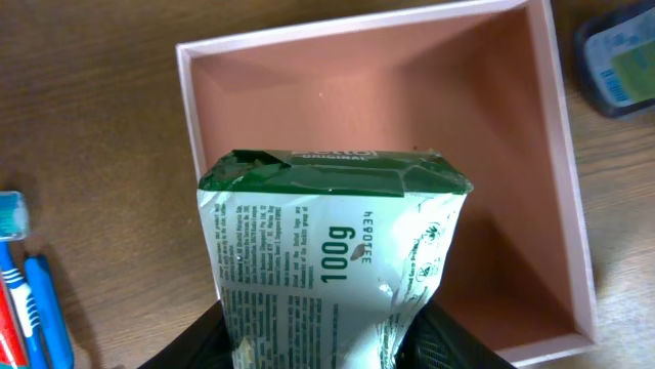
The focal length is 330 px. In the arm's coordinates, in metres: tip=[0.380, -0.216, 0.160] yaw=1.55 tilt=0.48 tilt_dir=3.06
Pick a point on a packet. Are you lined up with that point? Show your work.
Packet: at (329, 221)
Where the gripper would land: (324, 303)
Offset right in the image ≈ 0.000 m
Offset up in the image ≈ 0.026 m
Image right, in the arm's axes = (cos(yaw), sin(yaw)) = (cos(1.55), sin(1.55)) = (0.021, 1.000)
Image up, in the arm's axes = (-sin(yaw), cos(yaw)) = (-1.000, 0.021)
Move = offset right * image right + offset up * image up = 0.000 * (0.021, 1.000) + 0.026 * (-1.000, 0.021) = (-0.026, 0.001) m
Target = tip + move = (0.380, -0.216) + (-0.026, 0.001) = (0.354, -0.215) m
Distance to move = sqrt((-0.026)^2 + 0.001^2) = 0.026 m
Lined up (within 0.02 m)? 0.026 >= 0.02, so no
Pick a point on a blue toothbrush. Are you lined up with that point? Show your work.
Blue toothbrush: at (14, 229)
Where the gripper would land: (324, 303)
Offset right in the image ≈ -0.221 m
Offset up in the image ≈ 0.003 m
Image right, in the arm's axes = (cos(yaw), sin(yaw)) = (cos(1.55), sin(1.55)) = (0.021, 1.000)
Image up, in the arm's axes = (-sin(yaw), cos(yaw)) = (-1.000, 0.021)
Move = offset right * image right + offset up * image up = -0.221 * (0.021, 1.000) + 0.003 * (-1.000, 0.021) = (-0.008, -0.221) m
Target = tip + move = (0.380, -0.216) + (-0.008, -0.221) = (0.372, -0.437) m
Distance to move = sqrt((-0.008)^2 + (-0.221)^2) = 0.221 m
Lined up (within 0.02 m)? 0.221 >= 0.02, so no
